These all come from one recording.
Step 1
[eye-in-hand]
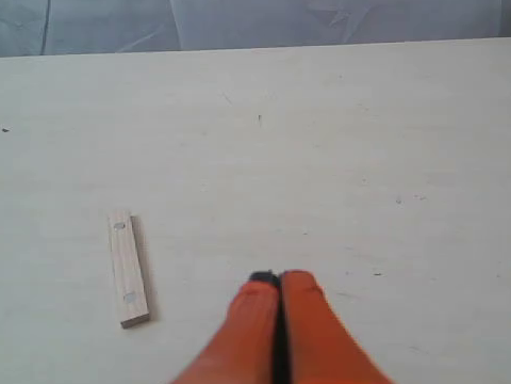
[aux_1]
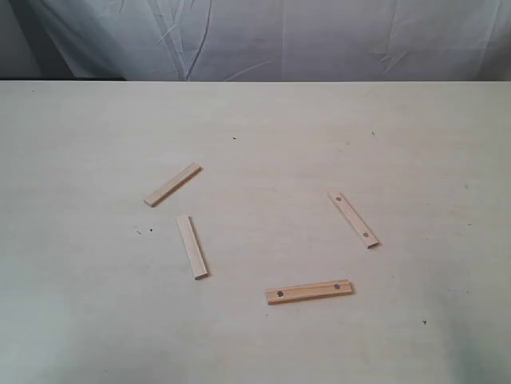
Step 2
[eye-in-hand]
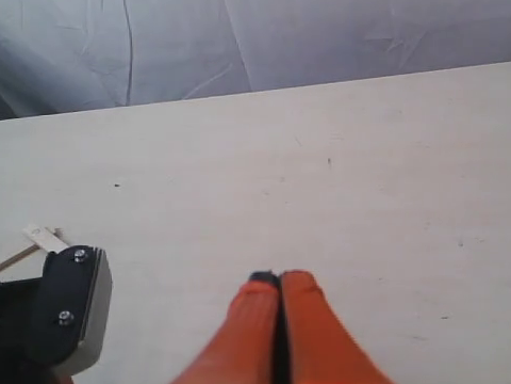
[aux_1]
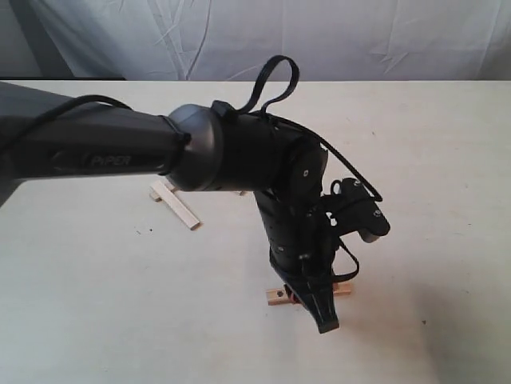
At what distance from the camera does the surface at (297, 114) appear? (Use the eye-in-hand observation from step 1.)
Approximately 54.0 cm.
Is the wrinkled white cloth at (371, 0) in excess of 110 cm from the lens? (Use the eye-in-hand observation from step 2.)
No.
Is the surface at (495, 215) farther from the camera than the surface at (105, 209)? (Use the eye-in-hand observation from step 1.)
No.
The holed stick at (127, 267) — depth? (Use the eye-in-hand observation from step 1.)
Approximately 39.0 cm.
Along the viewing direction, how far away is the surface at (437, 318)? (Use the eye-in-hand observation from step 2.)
Approximately 41.8 cm.
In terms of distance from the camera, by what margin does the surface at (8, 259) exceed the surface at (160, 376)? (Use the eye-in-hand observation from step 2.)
Approximately 15.0 cm.
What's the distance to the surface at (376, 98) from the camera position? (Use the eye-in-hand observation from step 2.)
Approximately 68.3 cm.
